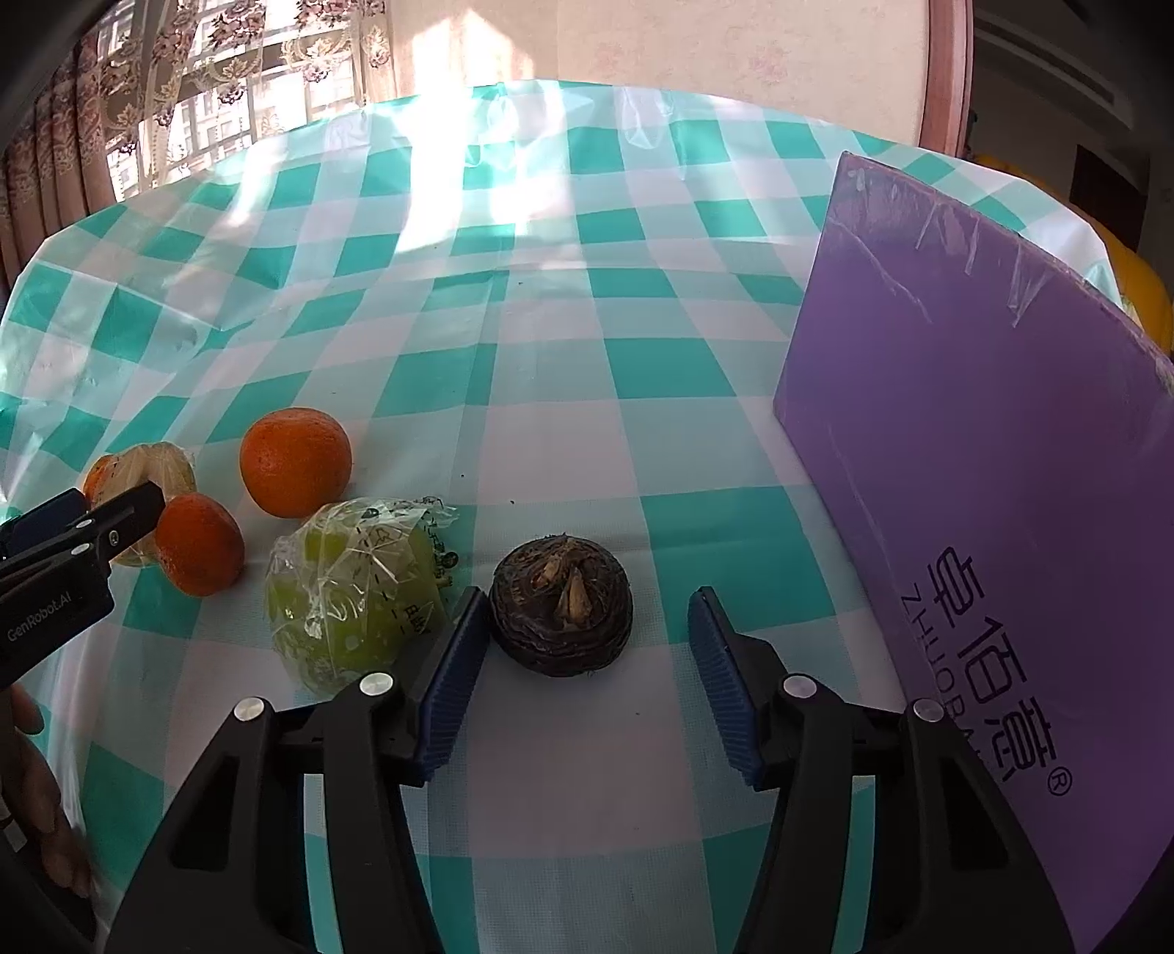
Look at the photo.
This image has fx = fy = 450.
### Is it left or right that the purple board at (976, 415) needs to move in order to be horizontally centred in the image?
left

### The purple board at (976, 415) is fixed in place; which horizontal direction should the dark brown round fruit at (560, 594) be shifted to reach it?
right

### Across the image, toward the purple board at (976, 415), which way does the green checked cloth at (540, 296) need to go? Left or right?
right

### Is the dark brown round fruit at (560, 594) skinnier than 2 centimetres?
No

### To drag the dark brown round fruit at (560, 594) across to the purple board at (976, 415), does it go up or down in the image?
up

### Would getting the green checked cloth at (540, 296) to the purple board at (976, 415) involve moving it closer to the camera or farther from the camera?
closer

### Starting from the dark brown round fruit at (560, 594), which way in the image do you go to reach the green checked cloth at (540, 296): up or down?
up

